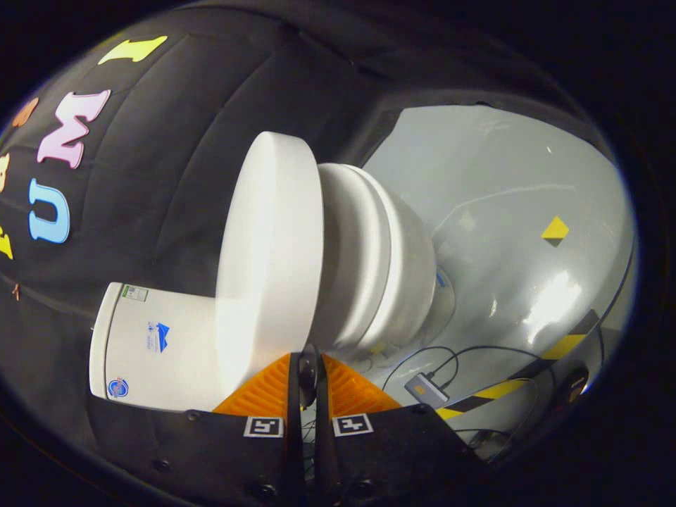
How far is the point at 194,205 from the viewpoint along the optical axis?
0.697 meters

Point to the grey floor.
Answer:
(517, 211)

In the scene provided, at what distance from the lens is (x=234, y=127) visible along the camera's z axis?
577mm

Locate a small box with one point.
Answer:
(426,389)

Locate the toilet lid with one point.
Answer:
(273,260)

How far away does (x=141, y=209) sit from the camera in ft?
1.947

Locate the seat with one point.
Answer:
(358, 260)

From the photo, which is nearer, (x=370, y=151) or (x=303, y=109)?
(x=303, y=109)

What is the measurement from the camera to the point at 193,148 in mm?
558

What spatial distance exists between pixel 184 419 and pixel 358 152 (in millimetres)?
960

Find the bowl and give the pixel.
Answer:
[410, 282]

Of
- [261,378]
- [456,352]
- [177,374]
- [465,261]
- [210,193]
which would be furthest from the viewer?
[210,193]

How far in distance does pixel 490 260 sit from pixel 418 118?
609 millimetres

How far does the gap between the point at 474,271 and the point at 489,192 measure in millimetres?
222

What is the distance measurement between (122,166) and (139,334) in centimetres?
63.5

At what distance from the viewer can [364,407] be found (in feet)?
0.255

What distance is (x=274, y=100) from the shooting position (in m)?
0.568

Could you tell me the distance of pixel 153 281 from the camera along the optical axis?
2.649ft

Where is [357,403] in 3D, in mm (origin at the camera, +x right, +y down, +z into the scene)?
(12, 75, 81)

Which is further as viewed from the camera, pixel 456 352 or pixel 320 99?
pixel 320 99

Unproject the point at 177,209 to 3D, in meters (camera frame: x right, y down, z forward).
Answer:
(-0.569, -0.192, 0.671)

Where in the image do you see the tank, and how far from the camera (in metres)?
(157, 345), 0.325 metres

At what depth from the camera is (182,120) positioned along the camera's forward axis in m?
0.473
